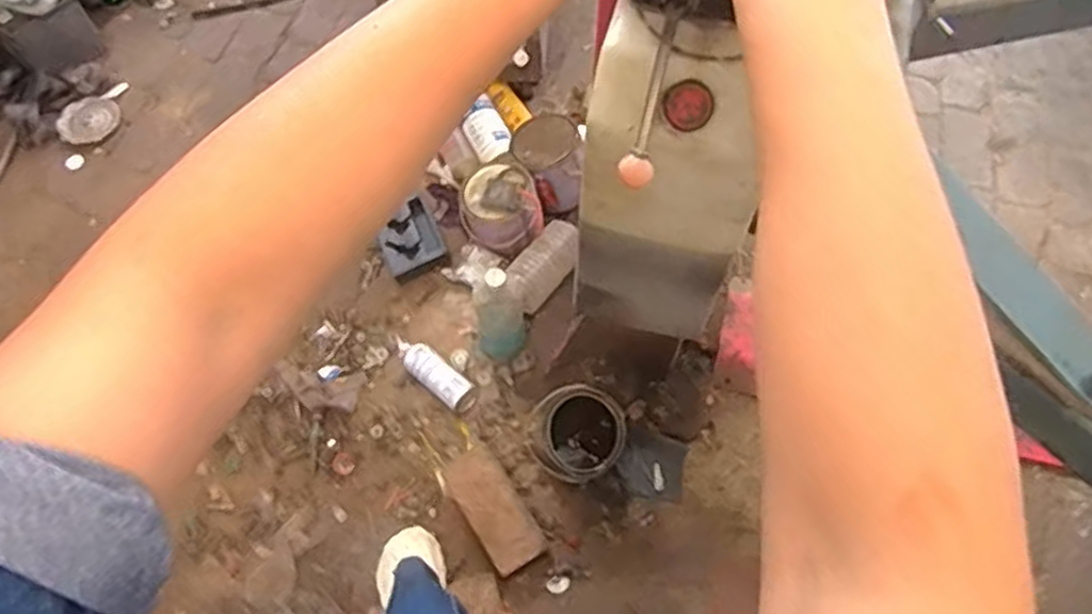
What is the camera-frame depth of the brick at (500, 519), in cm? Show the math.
Edges: (459, 455), (527, 564)
Actual size across the line of sight ~ 24.2 cm
Apparent size = sqrt((527 - 459)**2 + (564 - 455)**2) = 128 px
Focal length ~ 800 px
Distance = focal length * actual size / apparent size = 800 * 24.2 / 128 = 151.2 cm
